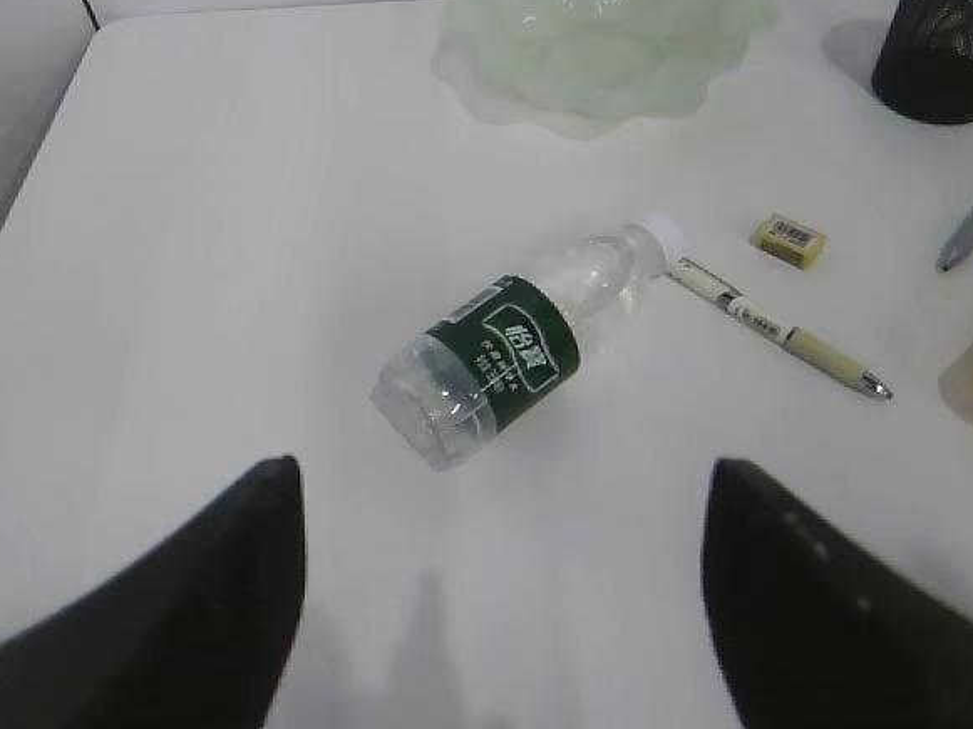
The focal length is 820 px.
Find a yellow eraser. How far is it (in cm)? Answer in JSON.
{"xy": [781, 235], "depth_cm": 46.4}
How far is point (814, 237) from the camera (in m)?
0.46
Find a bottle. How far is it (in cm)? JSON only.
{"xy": [491, 359], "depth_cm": 36.4}
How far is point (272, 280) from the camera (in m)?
0.47
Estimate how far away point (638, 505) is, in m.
0.37
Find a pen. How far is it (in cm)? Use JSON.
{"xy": [792, 339], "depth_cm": 42.3}
